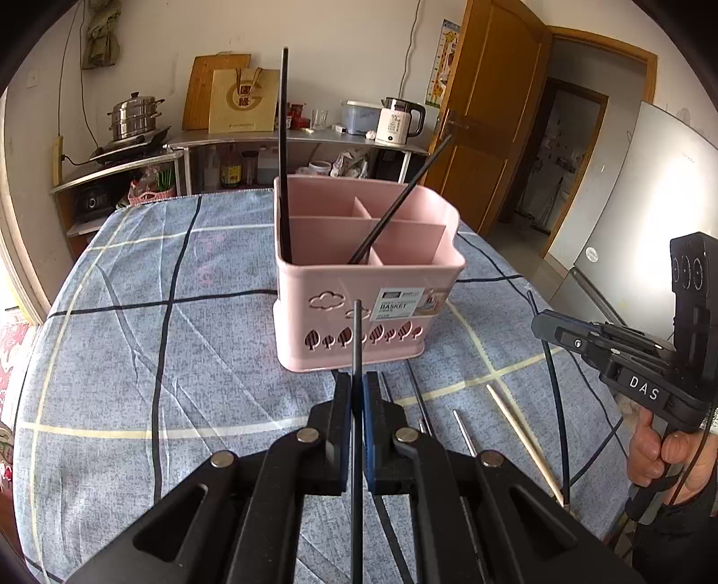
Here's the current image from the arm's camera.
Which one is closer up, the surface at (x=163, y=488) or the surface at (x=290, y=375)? the surface at (x=163, y=488)
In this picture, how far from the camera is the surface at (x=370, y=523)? about 15.1 centimetres
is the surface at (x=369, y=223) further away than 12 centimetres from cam yes
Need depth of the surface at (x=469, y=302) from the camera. about 35.0 centimetres
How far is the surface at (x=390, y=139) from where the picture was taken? about 107.6 centimetres
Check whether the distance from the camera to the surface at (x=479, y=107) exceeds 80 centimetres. yes
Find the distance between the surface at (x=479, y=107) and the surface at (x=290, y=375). about 155.6 centimetres
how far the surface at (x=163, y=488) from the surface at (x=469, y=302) about 39.1 centimetres
